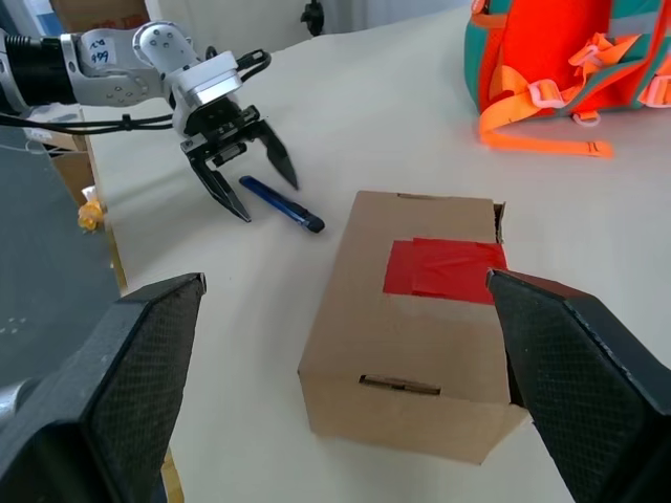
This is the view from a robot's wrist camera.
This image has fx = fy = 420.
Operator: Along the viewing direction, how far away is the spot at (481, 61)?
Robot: 421 mm from the camera.
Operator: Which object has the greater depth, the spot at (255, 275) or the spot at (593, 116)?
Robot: The farther one is the spot at (593, 116).
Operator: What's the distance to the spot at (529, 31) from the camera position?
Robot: 397 mm, roughly.
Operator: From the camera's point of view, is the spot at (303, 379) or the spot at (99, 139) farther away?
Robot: I'd go with the spot at (99, 139).
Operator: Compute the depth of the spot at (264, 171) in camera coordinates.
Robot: Somewhere near 412 mm.
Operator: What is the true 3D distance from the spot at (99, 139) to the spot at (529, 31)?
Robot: 484 mm or so.
